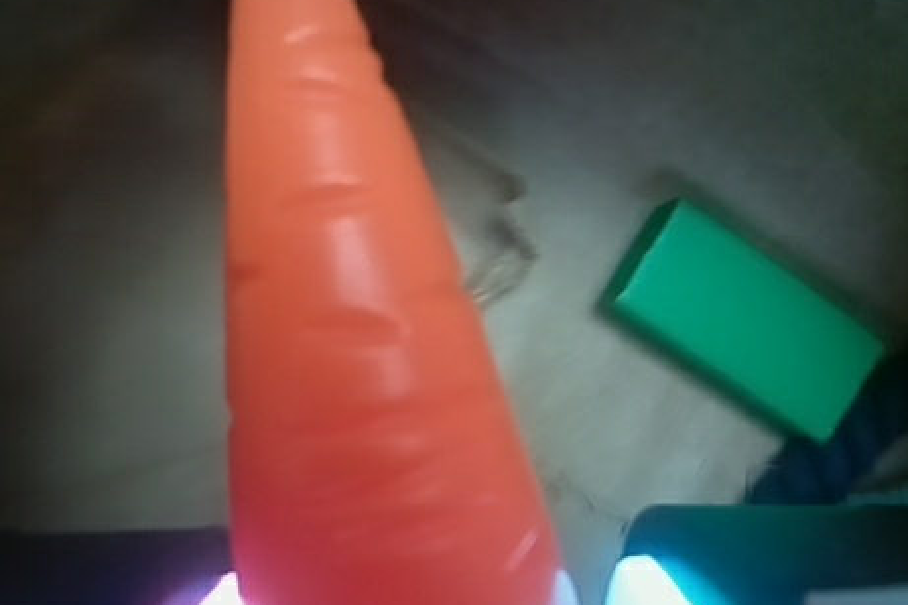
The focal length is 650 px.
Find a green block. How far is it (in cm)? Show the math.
Location: (692, 288)
Opposite edges: (632, 249), (855, 393)
Apparent size = √((855 − 632)² + (393 − 249)²) = 265 px
Physical size ≈ 6.3 cm
Depth = focal length × physical size / apparent size = 650 × 6.3 / 265 = 15.5 cm
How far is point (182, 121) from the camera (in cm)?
14.7
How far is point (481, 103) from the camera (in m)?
0.150
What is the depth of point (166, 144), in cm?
14.6
